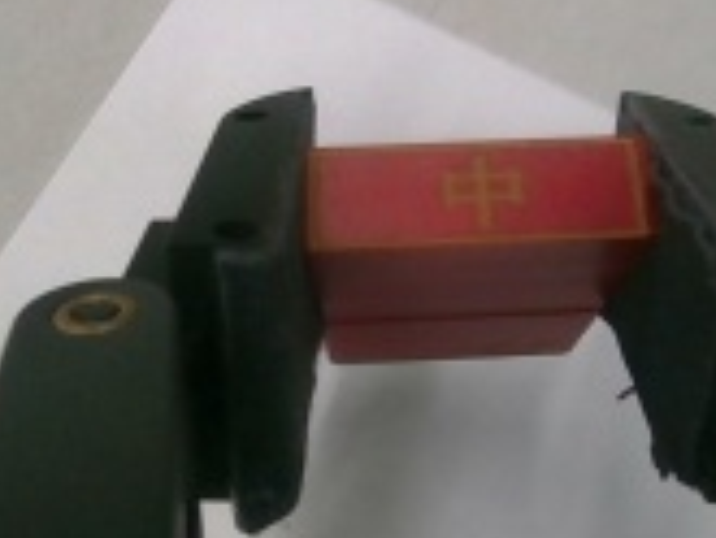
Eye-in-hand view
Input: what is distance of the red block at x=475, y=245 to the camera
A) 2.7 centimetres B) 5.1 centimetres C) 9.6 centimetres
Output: C
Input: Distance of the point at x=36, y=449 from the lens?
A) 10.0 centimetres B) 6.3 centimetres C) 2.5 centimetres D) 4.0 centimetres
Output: B
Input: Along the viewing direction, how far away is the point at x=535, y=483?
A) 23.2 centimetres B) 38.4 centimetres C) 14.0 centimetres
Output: C
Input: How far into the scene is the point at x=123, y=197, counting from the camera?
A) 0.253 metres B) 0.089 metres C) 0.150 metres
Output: C
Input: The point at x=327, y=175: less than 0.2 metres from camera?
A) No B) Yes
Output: B
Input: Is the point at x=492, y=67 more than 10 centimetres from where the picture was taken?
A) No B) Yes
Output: B
